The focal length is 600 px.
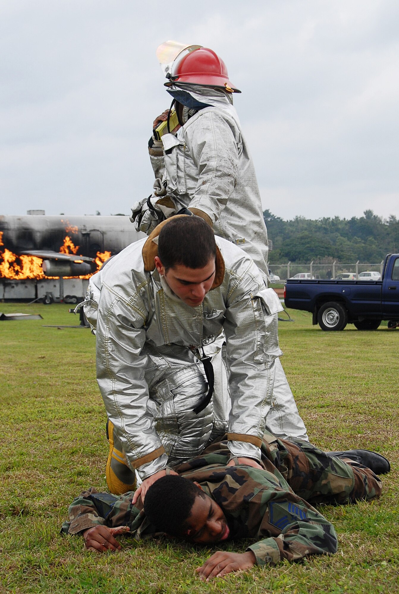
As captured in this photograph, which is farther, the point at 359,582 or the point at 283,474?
the point at 283,474

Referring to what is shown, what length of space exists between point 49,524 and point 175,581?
0.90 m

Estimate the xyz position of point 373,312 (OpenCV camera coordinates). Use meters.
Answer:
(4.06, 0.36, 14.03)

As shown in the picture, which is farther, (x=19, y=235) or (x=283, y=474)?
(x=19, y=235)

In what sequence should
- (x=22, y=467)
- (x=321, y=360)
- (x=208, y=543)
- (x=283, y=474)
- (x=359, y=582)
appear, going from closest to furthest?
1. (x=359, y=582)
2. (x=208, y=543)
3. (x=283, y=474)
4. (x=22, y=467)
5. (x=321, y=360)

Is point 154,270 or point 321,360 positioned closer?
point 154,270

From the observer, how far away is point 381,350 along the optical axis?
997 cm

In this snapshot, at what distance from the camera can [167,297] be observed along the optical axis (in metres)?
2.77

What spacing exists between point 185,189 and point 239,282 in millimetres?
1042

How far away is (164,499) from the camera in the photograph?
92.3 inches

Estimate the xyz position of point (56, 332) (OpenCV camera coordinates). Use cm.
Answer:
(-340, 85, 1427)

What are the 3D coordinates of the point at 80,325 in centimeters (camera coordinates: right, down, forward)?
(-325, 79, 1645)

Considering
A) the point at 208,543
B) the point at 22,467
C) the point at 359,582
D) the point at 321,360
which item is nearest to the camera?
the point at 359,582

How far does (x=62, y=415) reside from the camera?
17.1ft

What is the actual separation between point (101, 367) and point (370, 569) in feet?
4.55

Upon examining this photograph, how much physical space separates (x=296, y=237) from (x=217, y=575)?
7256cm

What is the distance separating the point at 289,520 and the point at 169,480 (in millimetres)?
511

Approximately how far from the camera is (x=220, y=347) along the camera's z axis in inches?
135

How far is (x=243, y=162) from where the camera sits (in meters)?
3.79

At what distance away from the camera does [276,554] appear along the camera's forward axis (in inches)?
87.6

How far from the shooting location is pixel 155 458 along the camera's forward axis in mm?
2689

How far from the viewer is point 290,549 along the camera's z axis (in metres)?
2.26

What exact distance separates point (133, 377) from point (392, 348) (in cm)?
836
